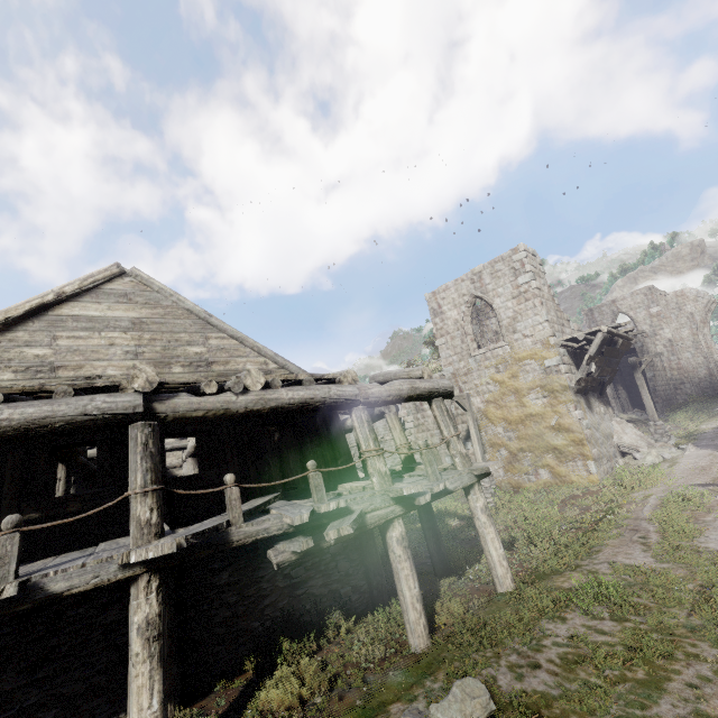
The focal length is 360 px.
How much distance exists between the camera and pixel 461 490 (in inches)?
806

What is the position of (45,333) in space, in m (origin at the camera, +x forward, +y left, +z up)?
(7.57, 6.61, 0.53)

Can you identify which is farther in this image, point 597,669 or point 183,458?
point 183,458

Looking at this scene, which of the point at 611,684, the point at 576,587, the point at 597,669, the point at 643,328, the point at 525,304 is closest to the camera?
the point at 611,684

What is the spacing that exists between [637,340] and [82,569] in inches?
1444

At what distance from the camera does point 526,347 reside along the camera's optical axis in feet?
56.2

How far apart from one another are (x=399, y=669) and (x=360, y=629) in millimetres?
1879

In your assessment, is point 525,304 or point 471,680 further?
point 525,304

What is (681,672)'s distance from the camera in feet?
14.9

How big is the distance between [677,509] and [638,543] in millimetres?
2635

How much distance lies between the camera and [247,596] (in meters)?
7.37

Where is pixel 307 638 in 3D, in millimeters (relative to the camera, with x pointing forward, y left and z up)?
(7363, 1047, -5741)

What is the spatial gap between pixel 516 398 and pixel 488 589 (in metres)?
10.6

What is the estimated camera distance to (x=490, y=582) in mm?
8844

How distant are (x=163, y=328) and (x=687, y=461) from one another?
19.4m

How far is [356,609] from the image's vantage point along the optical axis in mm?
8266

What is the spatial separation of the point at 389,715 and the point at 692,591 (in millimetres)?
5574

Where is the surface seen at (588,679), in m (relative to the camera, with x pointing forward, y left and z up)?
(4.75, -3.03, -4.23)

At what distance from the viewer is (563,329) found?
17.9 m

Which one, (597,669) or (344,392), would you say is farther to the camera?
(344,392)

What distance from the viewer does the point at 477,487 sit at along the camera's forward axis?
8.42 meters

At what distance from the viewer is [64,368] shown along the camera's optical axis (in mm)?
7535

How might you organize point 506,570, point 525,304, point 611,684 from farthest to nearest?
point 525,304 > point 506,570 > point 611,684
